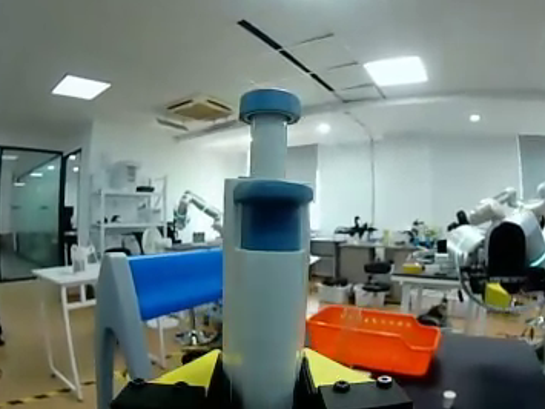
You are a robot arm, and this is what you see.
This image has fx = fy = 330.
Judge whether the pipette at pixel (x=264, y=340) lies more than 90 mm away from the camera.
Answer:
No
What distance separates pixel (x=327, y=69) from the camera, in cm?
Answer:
Around 318.2 cm
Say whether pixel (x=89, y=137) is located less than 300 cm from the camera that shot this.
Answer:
No
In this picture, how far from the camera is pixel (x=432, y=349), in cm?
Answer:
Around 52.6 cm
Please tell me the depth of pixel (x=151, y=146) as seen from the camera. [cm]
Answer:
Around 527.8 cm
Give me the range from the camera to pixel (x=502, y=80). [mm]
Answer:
Around 2754 mm
